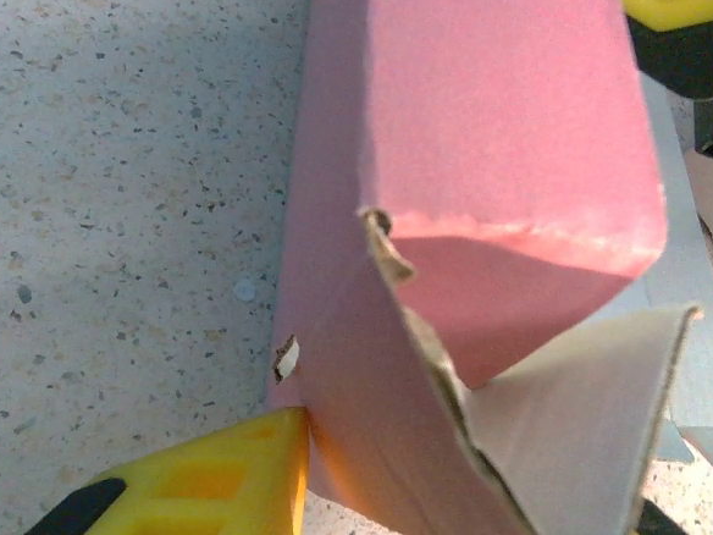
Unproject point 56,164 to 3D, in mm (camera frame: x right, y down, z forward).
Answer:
(-98, -34, 153)

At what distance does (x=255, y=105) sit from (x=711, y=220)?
244 mm

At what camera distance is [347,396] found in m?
0.071

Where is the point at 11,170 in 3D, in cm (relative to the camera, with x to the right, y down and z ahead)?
(-10.9, -3.1, 14.7)

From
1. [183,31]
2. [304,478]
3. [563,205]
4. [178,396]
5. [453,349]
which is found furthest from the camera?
[183,31]

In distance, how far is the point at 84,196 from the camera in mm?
153

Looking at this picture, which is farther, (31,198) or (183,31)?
(183,31)

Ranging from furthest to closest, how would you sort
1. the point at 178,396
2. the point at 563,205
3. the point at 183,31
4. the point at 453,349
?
the point at 183,31, the point at 178,396, the point at 453,349, the point at 563,205

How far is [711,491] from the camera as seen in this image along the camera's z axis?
0.203m

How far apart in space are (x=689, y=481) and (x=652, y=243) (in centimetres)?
21.2

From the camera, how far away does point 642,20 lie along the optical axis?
75 millimetres

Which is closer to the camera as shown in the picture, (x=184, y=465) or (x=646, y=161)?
(x=646, y=161)

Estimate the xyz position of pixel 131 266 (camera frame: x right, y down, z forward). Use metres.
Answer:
(-0.072, 0.000, 0.150)

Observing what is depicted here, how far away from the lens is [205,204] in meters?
0.166

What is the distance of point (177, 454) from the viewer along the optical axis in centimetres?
7.1

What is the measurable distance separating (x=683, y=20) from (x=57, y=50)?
187 millimetres

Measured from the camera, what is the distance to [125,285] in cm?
14.8

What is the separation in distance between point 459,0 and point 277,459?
0.213ft

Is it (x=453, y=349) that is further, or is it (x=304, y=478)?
(x=304, y=478)

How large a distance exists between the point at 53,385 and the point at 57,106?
0.306ft

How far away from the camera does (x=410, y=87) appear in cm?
4.8

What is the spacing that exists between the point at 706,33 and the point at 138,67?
174 millimetres

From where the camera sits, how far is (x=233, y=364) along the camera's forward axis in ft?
0.498
